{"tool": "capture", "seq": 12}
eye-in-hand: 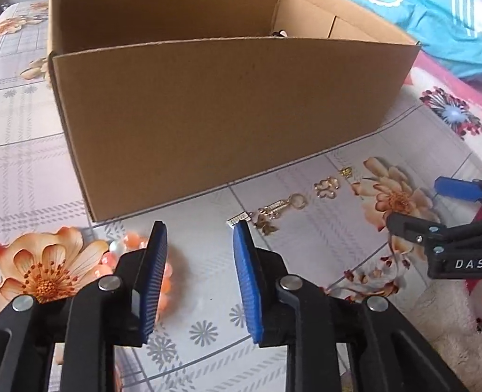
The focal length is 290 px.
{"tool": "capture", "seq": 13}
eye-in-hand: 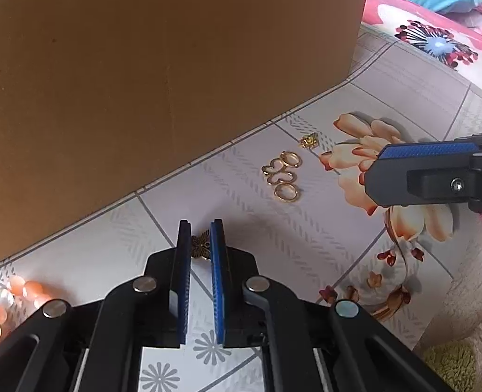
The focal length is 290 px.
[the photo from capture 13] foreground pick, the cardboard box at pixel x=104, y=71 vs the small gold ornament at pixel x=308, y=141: cardboard box
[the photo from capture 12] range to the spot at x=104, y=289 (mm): 74
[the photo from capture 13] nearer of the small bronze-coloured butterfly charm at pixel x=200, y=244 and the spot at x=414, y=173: spot at x=414, y=173
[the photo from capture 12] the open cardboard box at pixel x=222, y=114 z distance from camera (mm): 146
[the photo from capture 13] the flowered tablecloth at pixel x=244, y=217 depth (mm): 144
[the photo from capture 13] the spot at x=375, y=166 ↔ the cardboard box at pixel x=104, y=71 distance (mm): 110
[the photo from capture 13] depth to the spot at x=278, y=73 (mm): 157
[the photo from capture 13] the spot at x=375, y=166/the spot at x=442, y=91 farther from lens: spot at x=442, y=91
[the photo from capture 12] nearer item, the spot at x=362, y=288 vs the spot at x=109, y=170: spot at x=109, y=170
